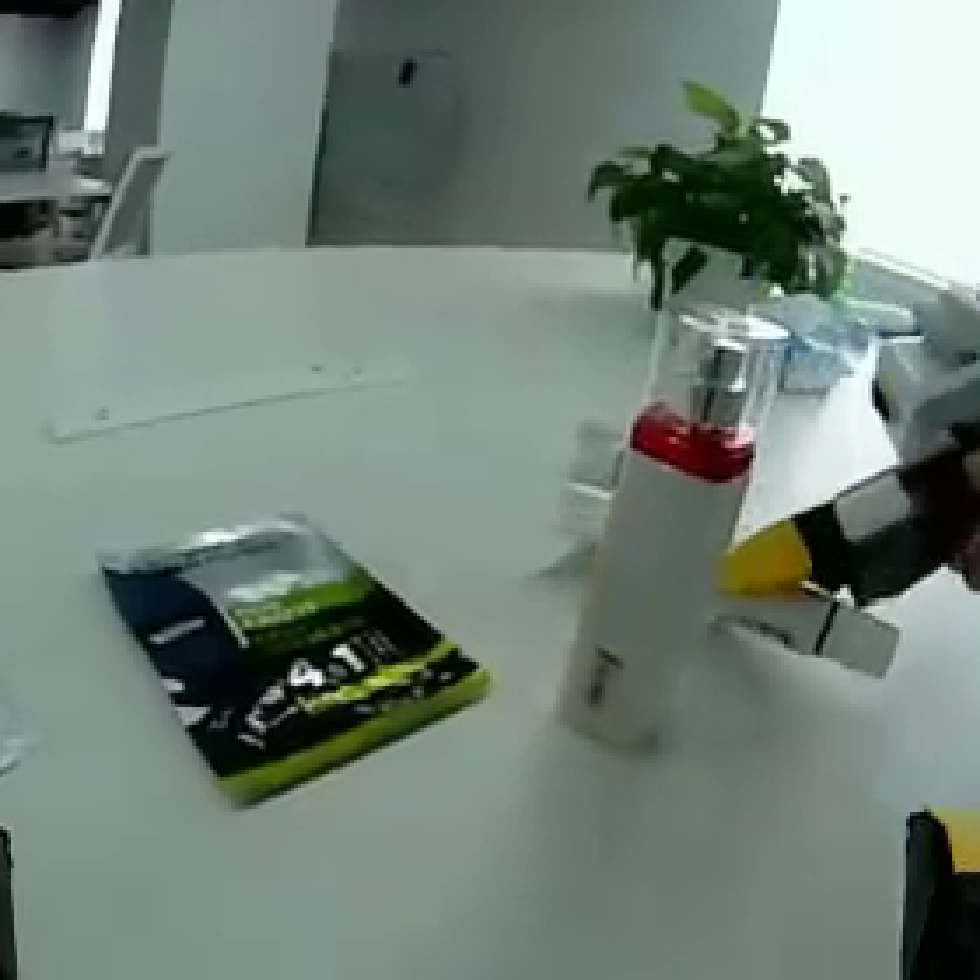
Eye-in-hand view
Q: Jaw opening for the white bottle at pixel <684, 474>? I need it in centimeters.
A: It measures about 4.1 centimeters.
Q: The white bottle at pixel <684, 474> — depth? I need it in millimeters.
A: Around 228 millimeters.
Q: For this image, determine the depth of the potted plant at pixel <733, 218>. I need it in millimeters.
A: That's 917 millimeters.
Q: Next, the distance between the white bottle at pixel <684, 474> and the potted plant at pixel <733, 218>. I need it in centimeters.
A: I'd say 83.6 centimeters.
